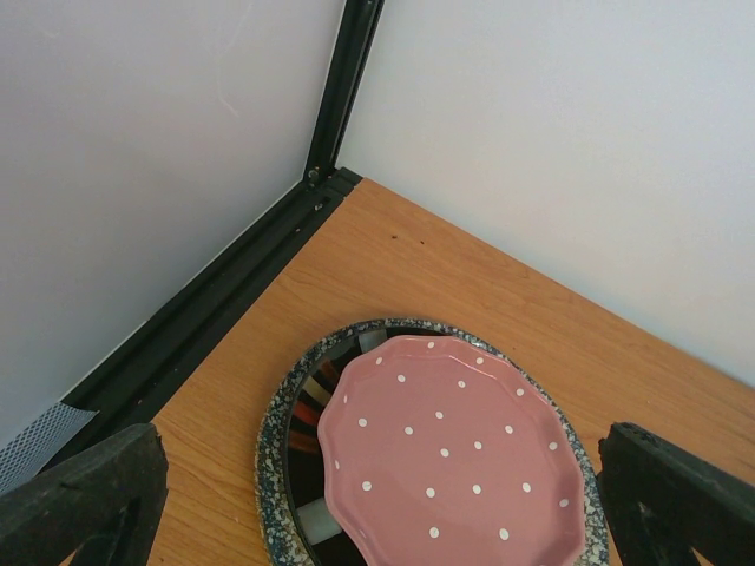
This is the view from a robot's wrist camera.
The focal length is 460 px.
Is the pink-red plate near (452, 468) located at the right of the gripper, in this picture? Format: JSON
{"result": true}
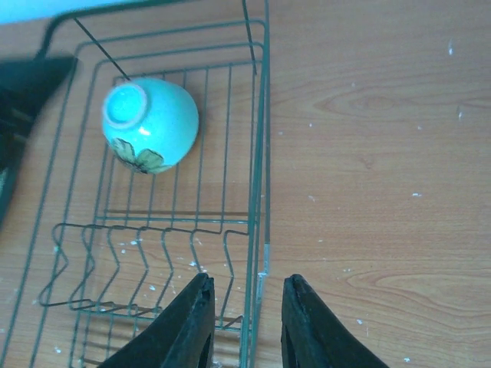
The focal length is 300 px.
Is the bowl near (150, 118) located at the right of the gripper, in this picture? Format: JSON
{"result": false}
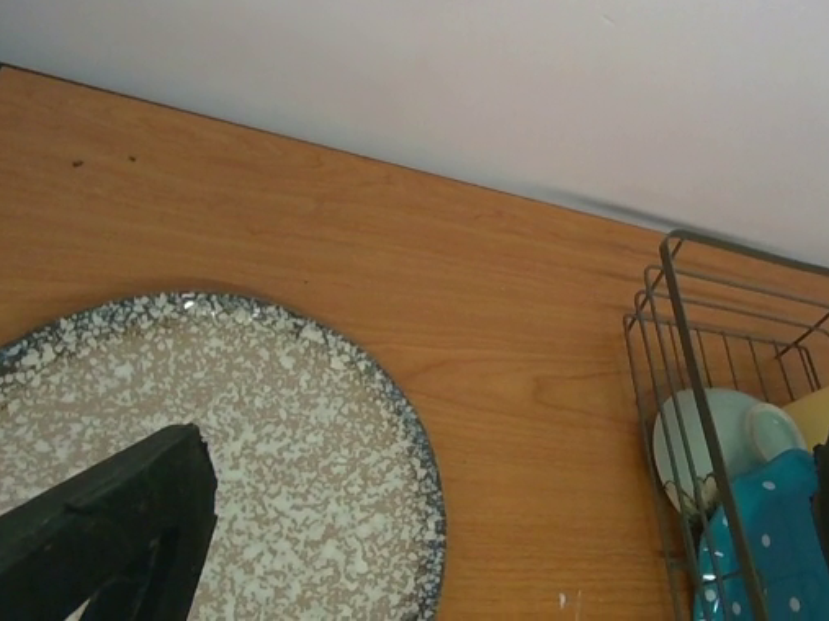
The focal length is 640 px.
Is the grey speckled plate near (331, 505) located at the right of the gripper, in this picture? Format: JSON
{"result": false}
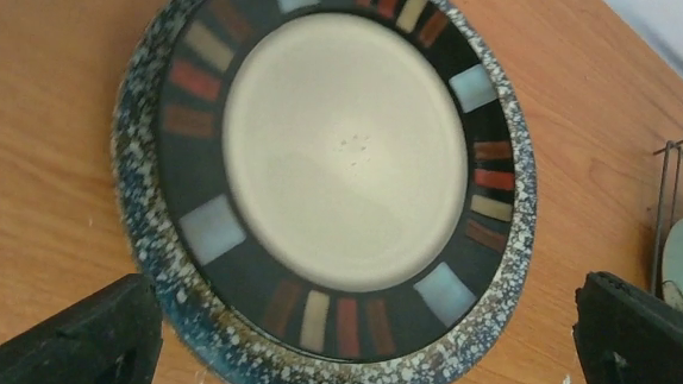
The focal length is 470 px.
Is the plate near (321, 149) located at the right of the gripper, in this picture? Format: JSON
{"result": false}
